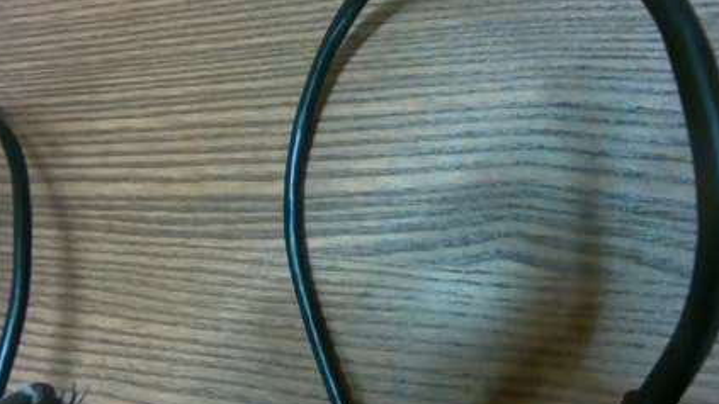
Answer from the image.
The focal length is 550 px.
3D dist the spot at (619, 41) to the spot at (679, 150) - 3.0 centimetres.
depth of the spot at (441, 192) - 14.7 centimetres.
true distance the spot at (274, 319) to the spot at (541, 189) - 8.1 centimetres.
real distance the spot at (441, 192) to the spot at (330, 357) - 5.4 centimetres.
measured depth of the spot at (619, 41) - 13.8 centimetres.
